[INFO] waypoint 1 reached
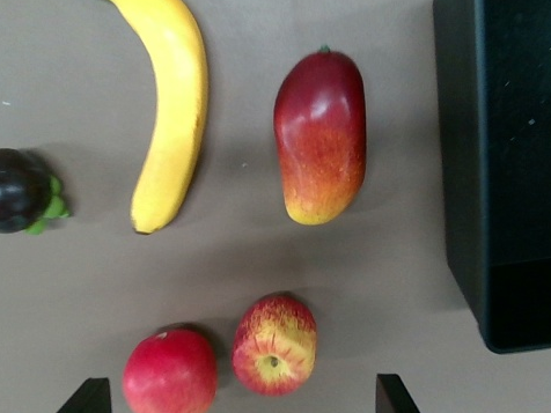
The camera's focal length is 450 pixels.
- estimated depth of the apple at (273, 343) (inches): 13.0
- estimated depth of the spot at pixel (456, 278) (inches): 13.8
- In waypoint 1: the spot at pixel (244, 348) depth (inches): 13.3
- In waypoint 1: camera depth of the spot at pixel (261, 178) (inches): 14.0
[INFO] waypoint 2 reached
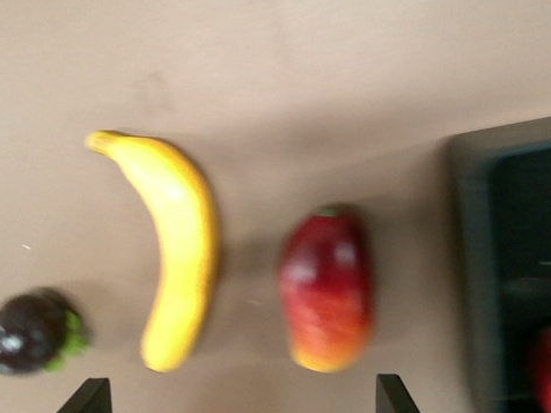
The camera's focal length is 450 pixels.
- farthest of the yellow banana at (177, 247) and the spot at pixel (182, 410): spot at pixel (182, 410)
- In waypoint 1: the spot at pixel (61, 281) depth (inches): 15.3
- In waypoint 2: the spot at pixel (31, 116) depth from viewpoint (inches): 12.7
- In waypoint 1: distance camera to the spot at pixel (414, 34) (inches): 12.6
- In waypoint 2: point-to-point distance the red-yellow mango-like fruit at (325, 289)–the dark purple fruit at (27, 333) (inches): 8.7
